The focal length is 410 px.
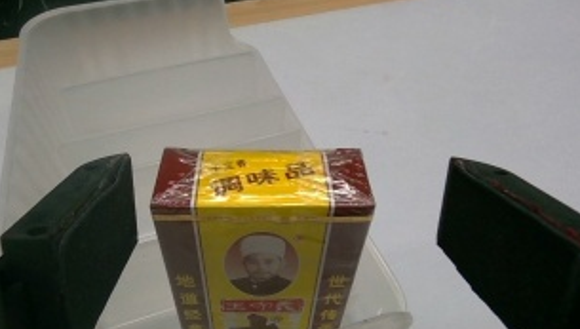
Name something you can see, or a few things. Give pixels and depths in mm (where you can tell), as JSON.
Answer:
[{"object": "clear tray", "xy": [130, 52]}, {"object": "upright yellow box", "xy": [263, 251], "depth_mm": 119}]

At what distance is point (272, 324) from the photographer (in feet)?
0.473

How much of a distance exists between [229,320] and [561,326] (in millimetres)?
98

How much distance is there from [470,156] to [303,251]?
0.221 meters

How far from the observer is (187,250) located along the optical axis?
11.6cm

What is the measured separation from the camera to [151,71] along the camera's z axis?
248mm

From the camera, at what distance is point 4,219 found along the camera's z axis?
138 mm

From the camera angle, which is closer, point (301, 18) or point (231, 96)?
point (231, 96)

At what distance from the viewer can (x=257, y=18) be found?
454mm

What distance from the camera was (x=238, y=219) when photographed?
0.110 metres

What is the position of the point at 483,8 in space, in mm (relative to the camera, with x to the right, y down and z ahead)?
(203, -165, 453)

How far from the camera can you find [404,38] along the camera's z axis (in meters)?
0.404

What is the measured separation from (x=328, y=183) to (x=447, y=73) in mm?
296

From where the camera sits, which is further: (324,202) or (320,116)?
(320,116)

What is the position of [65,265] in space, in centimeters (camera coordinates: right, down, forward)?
(-3.6, 1.6, 6.3)

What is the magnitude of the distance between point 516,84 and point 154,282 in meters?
0.327

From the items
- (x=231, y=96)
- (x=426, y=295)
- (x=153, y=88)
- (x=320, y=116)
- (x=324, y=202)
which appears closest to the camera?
(x=324, y=202)

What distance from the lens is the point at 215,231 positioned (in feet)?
0.368
